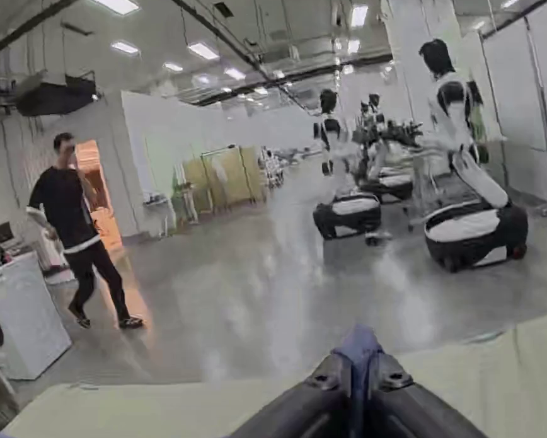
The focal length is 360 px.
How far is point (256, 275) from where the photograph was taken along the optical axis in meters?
3.478

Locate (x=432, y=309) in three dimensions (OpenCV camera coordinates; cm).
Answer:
(87.8, 52.5, 183.5)

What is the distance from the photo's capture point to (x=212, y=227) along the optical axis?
661.1 cm

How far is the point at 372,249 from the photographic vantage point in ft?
10.403

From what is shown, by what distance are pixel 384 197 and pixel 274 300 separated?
243.9 cm

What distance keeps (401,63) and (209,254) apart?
403.5 centimetres

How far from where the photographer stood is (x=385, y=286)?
92.37 inches

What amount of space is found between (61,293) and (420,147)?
5166 millimetres

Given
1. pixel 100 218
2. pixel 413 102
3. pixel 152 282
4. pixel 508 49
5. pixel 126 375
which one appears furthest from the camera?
pixel 100 218

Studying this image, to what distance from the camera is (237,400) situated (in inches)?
34.41

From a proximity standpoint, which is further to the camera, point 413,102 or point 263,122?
point 263,122

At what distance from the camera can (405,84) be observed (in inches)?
197.65

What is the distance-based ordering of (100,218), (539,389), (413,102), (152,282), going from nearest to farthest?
(539,389)
(152,282)
(413,102)
(100,218)

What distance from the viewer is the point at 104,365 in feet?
7.675

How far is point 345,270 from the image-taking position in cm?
286.7

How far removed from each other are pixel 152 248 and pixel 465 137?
564.5cm

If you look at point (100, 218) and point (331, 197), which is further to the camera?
point (100, 218)

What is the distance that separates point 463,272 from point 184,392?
189.3 centimetres

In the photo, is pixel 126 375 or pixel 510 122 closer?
pixel 126 375

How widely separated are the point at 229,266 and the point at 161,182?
412.5 centimetres

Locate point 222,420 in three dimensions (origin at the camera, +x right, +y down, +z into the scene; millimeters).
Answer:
(-148, 493, 805)

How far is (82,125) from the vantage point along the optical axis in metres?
6.898

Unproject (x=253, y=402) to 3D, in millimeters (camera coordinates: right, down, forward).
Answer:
(-72, 465, 850)
